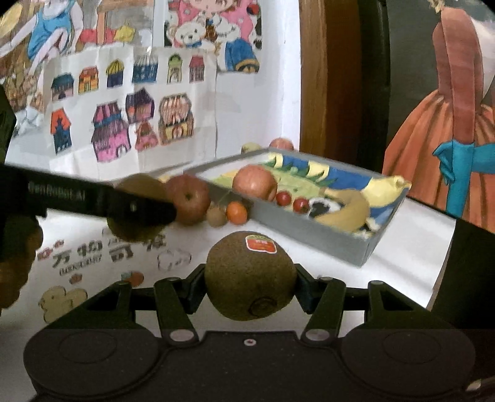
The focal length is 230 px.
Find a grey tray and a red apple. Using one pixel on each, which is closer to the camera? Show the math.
Grey tray: pixel (355, 250), depth: about 21.8 cm
Red apple: pixel (253, 180), depth: about 31.5 cm
Compare the depths: 21.8 < 31.5
Closer: grey tray
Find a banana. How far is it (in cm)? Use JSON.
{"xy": [351, 218], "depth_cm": 26.9}
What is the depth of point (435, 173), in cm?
51.3
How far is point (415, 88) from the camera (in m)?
0.465
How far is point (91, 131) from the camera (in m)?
0.333
